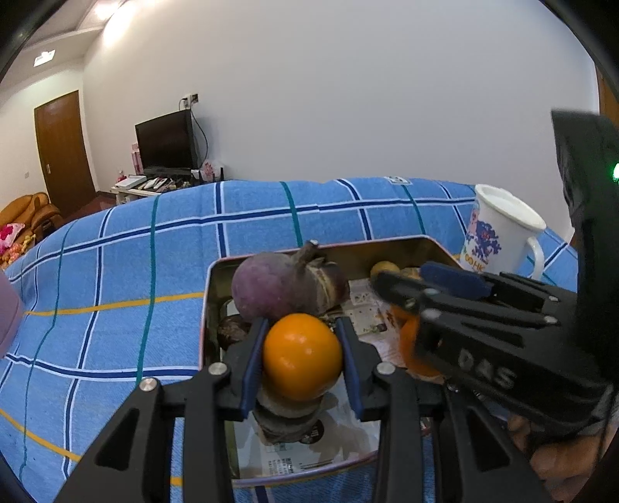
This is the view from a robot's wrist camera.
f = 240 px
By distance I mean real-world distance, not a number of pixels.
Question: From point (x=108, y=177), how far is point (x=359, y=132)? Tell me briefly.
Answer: Straight-line distance, point (x=108, y=177) to point (x=359, y=132): 347.7 cm.

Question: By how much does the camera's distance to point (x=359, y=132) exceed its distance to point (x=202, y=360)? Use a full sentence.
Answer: Point (x=359, y=132) is farther from the camera than point (x=202, y=360) by 90.7 cm.

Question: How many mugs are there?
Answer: One mug

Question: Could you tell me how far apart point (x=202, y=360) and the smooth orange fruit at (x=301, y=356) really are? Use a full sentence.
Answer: distance from point (x=202, y=360) to the smooth orange fruit at (x=301, y=356) is roughly 5.7 cm

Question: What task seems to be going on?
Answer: The gripper seems to be picking up or placing a round orange item at a metal tray.

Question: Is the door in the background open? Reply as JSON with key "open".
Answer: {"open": false}

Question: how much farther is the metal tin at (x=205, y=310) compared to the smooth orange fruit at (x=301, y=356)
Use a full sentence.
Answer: Seen from the camera, the metal tin at (x=205, y=310) lies further off than the smooth orange fruit at (x=301, y=356) by about 4.8 cm.

